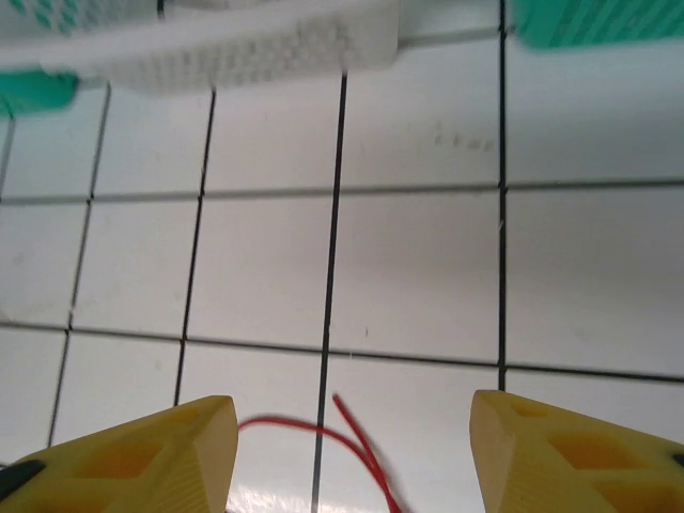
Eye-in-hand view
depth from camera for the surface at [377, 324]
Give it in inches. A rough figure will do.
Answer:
approx. 10 in
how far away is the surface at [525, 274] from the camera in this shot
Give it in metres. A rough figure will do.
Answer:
approx. 0.23 m
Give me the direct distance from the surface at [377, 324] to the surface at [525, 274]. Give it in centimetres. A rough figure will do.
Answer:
approx. 9 cm
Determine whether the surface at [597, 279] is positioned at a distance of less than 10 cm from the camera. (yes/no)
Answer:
no
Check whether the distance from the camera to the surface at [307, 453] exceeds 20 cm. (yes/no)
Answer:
yes
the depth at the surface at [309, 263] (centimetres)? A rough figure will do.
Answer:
approx. 27 cm
